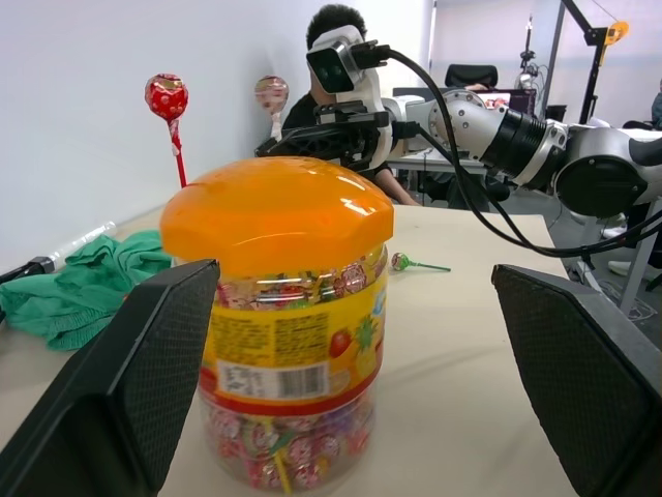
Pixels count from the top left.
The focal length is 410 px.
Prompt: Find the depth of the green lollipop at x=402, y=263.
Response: 0.566 meters.

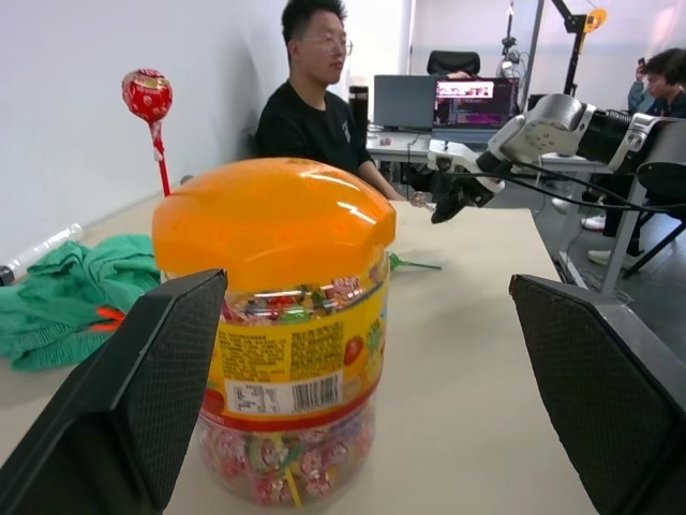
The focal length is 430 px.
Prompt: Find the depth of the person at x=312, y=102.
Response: 1.107 meters.

